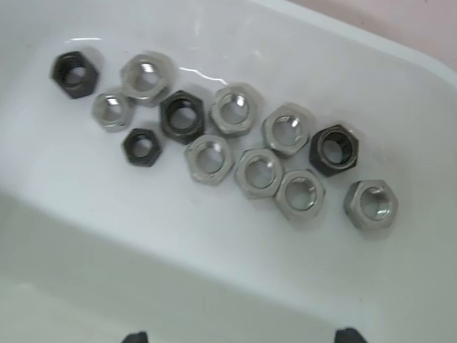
Which way, right or left in the camera's view, would the matte black hexagonal nut at <73, 69> move if kicked on the side turned away from the silver nut at <258, 176>? right
To start with the leftmost of the two items in the image, which should the arm pick up, the silver nut at <258, 176> or the matte black hexagonal nut at <73, 69>? the matte black hexagonal nut
Reading the photo as a north-up map, which of the silver nut at <258, 176> or the matte black hexagonal nut at <73, 69> would you reach first when walking in from its southern edge? the silver nut
